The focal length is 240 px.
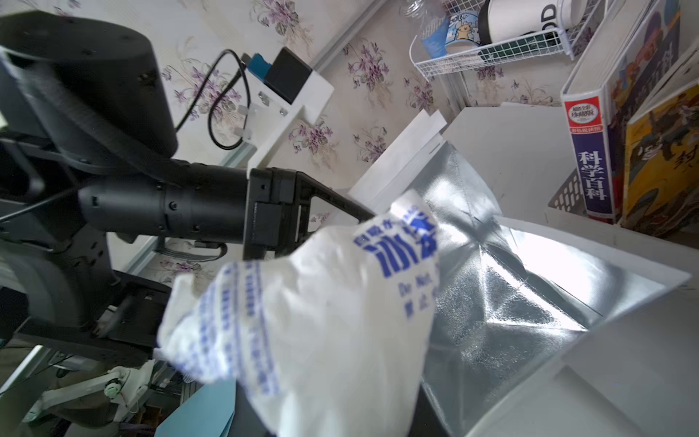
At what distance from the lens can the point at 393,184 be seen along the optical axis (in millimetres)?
210

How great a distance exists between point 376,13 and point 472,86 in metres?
0.35

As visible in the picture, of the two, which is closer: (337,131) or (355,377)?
(355,377)

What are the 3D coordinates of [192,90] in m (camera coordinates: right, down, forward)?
(-0.332, -0.246, 0.509)

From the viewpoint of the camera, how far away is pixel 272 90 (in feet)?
0.58

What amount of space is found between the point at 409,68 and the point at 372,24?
151mm

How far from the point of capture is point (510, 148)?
58.0 centimetres

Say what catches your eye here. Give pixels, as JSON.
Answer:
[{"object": "ice pack", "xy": [322, 322]}]

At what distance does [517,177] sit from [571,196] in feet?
0.47

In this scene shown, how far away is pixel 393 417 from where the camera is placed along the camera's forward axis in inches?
2.62

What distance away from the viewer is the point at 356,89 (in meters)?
0.67

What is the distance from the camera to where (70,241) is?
198 millimetres

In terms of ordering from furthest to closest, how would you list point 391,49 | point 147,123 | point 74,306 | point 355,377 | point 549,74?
point 391,49 → point 549,74 → point 74,306 → point 147,123 → point 355,377

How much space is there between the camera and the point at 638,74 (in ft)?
0.86

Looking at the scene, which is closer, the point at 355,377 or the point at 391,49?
the point at 355,377

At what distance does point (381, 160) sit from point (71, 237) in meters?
0.26

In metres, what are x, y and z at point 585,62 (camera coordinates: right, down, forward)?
(0.249, -0.154, 0.261)

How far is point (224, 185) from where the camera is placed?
17.0cm
